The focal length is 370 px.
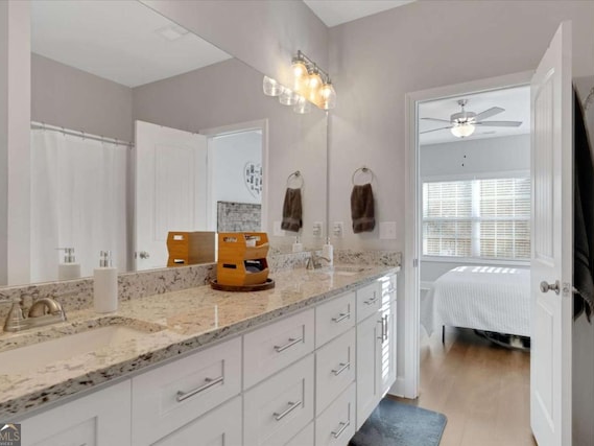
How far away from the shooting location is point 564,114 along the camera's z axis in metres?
1.54

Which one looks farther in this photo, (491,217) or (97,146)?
(491,217)

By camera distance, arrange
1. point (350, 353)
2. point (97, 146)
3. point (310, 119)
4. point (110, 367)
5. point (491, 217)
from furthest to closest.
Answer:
point (491, 217), point (310, 119), point (350, 353), point (97, 146), point (110, 367)

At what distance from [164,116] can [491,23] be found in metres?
2.07

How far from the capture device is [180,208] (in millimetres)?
1650

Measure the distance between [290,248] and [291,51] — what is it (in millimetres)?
1335

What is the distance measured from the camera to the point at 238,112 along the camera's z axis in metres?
2.05

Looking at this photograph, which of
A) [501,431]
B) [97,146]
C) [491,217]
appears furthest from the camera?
[491,217]

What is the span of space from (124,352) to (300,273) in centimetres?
150

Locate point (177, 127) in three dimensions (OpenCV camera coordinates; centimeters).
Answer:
(-55, -44, 168)

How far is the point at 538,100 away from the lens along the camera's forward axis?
2006 millimetres

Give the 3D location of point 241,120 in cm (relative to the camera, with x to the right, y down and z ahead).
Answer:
(-31, -58, 206)

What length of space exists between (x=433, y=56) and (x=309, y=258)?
5.19ft

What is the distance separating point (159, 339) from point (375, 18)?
2675 mm

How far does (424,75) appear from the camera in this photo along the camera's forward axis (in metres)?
2.49

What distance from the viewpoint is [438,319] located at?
3.65 metres

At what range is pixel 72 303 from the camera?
1145mm

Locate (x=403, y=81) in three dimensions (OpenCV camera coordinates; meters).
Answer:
(0.74, -0.98, 2.56)

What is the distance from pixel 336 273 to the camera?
2.25 meters

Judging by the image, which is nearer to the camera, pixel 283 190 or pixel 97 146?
pixel 97 146

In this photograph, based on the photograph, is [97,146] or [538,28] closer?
[97,146]

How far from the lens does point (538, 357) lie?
2013 mm

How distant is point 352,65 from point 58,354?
2.61 metres
